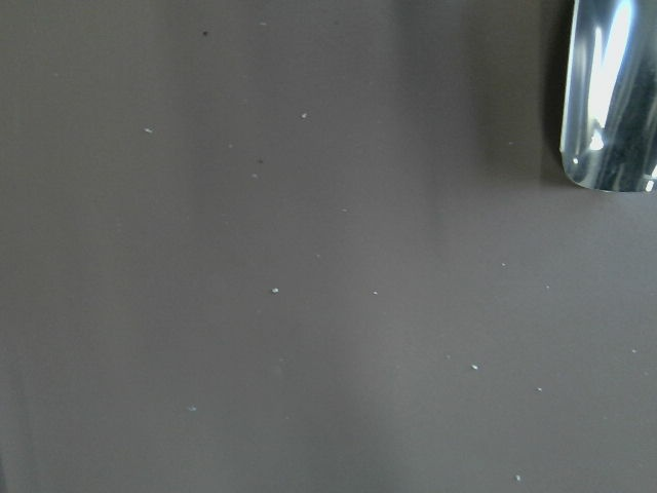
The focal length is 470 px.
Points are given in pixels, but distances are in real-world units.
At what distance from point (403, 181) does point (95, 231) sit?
173 mm

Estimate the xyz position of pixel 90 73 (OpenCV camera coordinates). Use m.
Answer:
(-0.129, -0.093, 0.256)

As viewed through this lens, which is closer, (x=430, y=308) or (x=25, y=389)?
(x=430, y=308)

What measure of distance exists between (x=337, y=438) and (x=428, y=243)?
12.1 cm

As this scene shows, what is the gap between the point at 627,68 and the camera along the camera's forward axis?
0.21m

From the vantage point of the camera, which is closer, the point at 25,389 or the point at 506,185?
the point at 506,185

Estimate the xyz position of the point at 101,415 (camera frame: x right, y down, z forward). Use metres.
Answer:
(-0.134, 0.100, 0.278)

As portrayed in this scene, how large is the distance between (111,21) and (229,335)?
0.18 meters

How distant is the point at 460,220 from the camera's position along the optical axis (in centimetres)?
25.1

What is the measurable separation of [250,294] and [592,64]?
202 mm

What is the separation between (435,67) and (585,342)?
16.5 cm

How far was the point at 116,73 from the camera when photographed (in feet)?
0.84

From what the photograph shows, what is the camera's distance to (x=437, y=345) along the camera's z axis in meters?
0.26

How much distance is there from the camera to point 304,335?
264 mm

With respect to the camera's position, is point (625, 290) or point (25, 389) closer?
point (625, 290)

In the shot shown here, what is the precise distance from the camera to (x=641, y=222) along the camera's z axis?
24.3 cm

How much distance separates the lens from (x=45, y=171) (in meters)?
0.26

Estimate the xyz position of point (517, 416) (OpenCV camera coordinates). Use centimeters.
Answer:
(10.3, 9.4, 26.0)

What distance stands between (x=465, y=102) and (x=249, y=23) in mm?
119

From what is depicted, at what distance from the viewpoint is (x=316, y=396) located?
0.27 m

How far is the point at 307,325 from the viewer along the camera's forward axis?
0.26 meters
